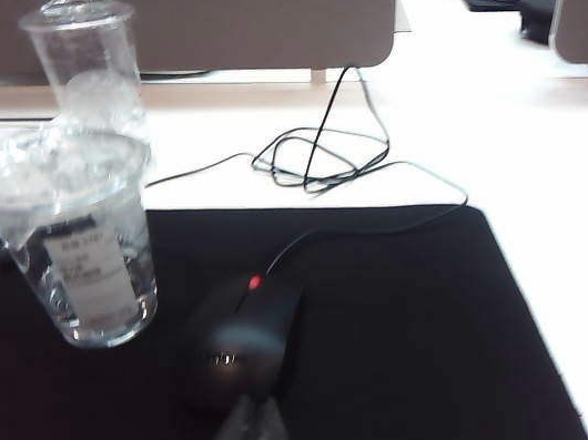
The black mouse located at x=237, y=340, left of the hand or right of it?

left

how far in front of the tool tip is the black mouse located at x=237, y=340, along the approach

12.8cm

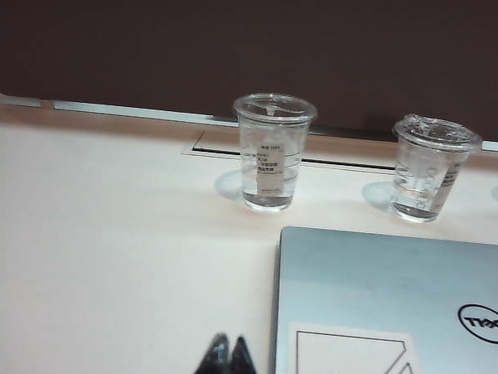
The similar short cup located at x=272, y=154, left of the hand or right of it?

right

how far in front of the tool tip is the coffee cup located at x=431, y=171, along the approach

32.3cm

